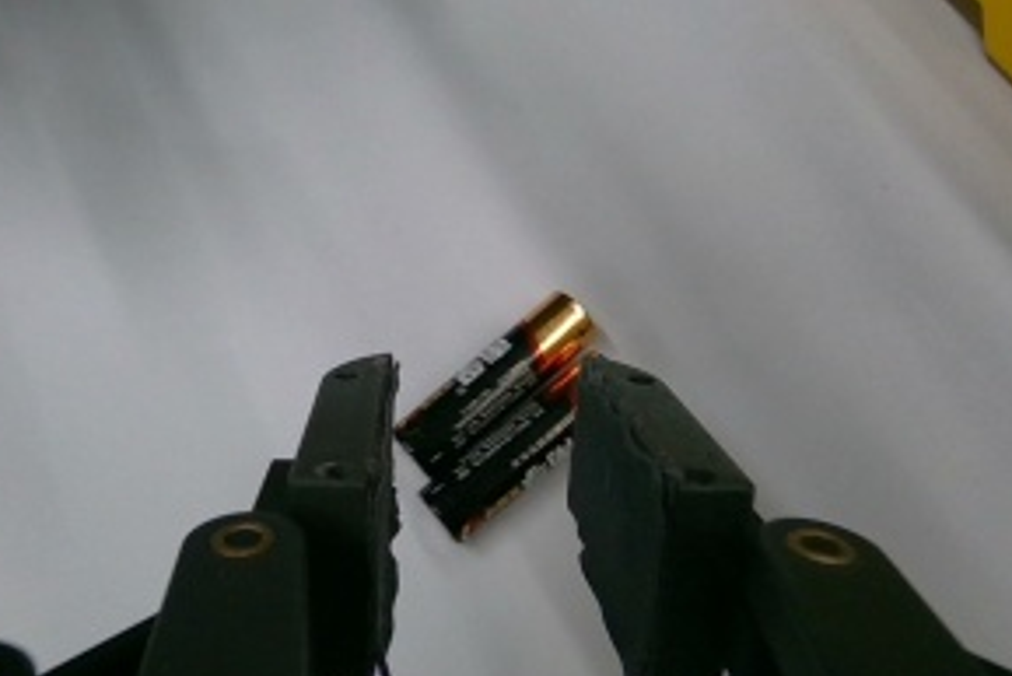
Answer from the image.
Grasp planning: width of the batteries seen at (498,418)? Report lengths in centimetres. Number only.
2.5
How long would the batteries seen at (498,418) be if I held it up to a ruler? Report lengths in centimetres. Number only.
4.9
